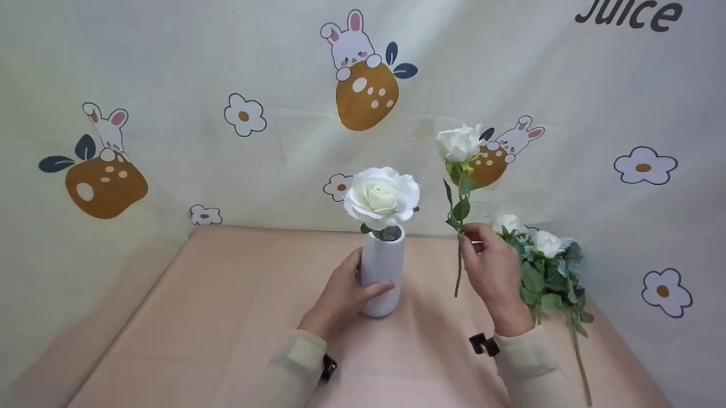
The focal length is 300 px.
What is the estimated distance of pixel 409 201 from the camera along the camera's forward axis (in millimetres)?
377

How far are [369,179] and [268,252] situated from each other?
474mm

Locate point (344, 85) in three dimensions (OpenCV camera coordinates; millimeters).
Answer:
(-46, -222, 568)

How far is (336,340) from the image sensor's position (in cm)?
57.6

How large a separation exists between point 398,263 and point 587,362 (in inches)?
16.28

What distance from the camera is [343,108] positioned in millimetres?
583

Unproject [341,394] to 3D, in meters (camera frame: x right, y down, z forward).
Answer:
(-0.044, 0.319, 0.491)

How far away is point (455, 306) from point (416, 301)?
86mm

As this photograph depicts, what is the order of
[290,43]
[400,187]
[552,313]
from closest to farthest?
[400,187], [290,43], [552,313]

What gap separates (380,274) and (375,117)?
29.7cm

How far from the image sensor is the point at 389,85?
53.1cm

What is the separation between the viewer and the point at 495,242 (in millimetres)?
454

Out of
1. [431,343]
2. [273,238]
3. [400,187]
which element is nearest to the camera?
[400,187]

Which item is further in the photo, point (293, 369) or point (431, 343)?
point (431, 343)

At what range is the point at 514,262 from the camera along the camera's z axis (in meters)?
0.443

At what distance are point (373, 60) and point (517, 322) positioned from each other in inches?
19.01

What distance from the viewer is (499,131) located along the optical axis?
629 mm

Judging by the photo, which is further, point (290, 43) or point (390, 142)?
point (390, 142)

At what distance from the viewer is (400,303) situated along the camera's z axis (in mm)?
651

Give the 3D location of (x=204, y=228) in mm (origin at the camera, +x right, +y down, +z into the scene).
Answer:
(-440, 72, 796)

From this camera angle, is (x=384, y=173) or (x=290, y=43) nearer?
(x=384, y=173)

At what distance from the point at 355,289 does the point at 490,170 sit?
42.3cm

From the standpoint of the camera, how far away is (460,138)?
0.427m
